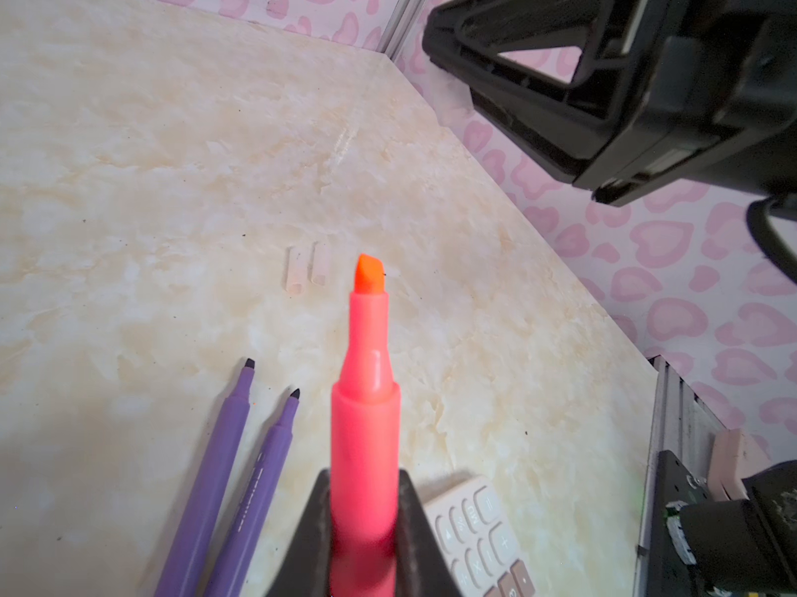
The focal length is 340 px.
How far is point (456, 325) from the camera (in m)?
0.337
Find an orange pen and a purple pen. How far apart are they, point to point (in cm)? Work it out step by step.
Orange pen: at (365, 396), depth: about 6.5 cm
Purple pen: at (192, 538), depth: about 15.1 cm
Gap across the image: about 11.4 cm
Depth gap = 15.1 - 6.5 = 8.6 cm
Total distance = sqrt(gap across the image^2 + depth gap^2) = sqrt(11.4^2 + 8.6^2) = 14.3 cm
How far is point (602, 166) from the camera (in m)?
0.117
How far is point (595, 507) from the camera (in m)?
0.302
